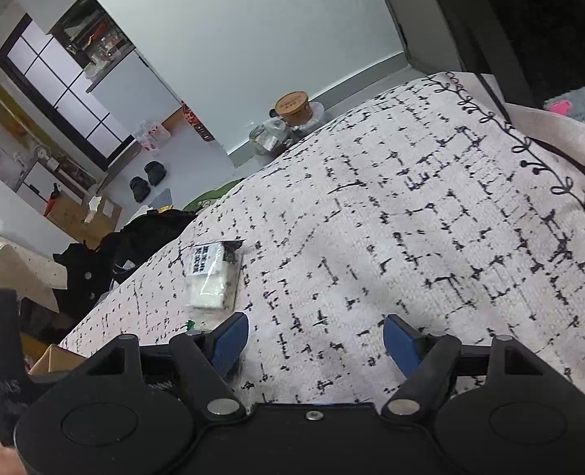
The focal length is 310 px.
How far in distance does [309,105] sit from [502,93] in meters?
1.013

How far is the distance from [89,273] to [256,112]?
1094mm

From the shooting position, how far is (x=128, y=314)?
36.6 cm

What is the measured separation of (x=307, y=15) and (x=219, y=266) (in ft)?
3.748

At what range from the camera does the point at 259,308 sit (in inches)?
9.92

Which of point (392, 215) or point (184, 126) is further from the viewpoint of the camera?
point (184, 126)

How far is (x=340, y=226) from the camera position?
0.731 ft

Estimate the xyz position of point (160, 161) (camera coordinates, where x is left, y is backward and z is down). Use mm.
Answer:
(918, -1943, -525)

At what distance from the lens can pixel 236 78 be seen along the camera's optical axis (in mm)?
1116

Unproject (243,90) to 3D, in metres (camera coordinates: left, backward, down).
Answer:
(0.211, -1.159, -0.608)

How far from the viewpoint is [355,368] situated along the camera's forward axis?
0.183 meters

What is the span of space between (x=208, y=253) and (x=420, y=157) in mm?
206

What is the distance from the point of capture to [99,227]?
165.5cm

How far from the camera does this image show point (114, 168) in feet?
8.653

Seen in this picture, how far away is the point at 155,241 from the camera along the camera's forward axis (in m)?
1.034

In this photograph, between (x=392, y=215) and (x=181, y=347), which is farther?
(x=392, y=215)

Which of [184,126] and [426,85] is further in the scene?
[184,126]

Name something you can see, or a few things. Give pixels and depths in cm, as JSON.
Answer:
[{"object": "sandwich", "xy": [209, 275], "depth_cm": 27.2}]
